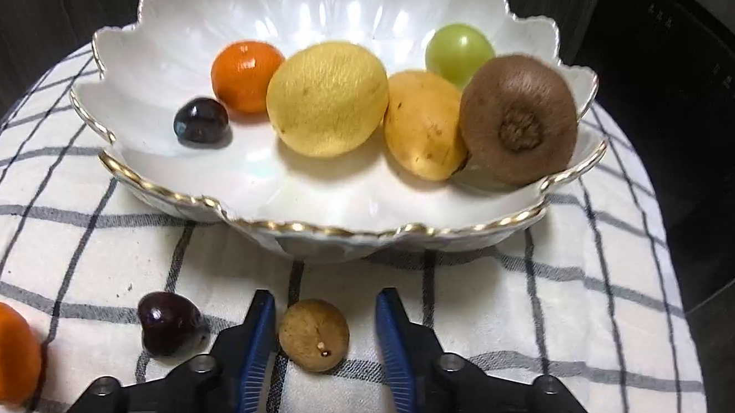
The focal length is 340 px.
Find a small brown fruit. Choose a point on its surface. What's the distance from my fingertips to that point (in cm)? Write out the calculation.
Where the fingertips would meet: at (327, 302), depth ≈ 12.9 cm
Small brown fruit: at (314, 335), depth ≈ 11.0 cm
Forward = object depth - fingertip depth = 11.0 - 12.9 = -1.9 cm
Right of the fingertips ≈ -0.5 cm
Down from the fingertips ≈ 0.6 cm
Total distance = sqrt(forward^2 + right^2 + down^2) = sqrt((-1.9)^2 + (-0.5)^2 + 0.6^2) = 2.1 cm
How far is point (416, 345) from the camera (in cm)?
8.7
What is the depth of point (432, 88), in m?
0.156
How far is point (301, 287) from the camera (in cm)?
14.3
